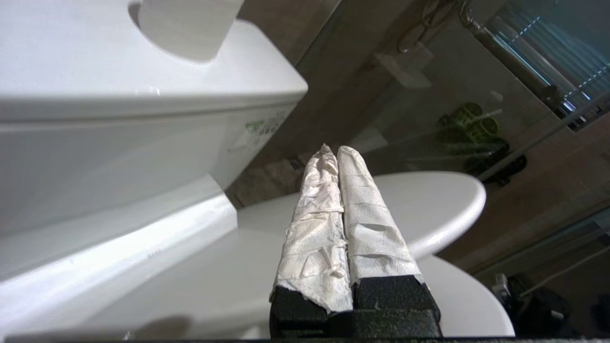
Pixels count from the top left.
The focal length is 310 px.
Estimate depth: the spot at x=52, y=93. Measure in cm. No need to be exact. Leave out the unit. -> 23
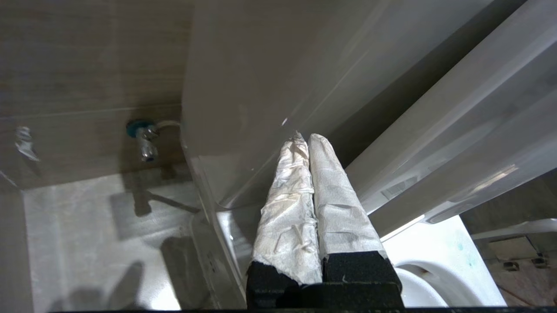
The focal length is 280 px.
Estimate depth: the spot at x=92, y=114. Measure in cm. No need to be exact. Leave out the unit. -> 47
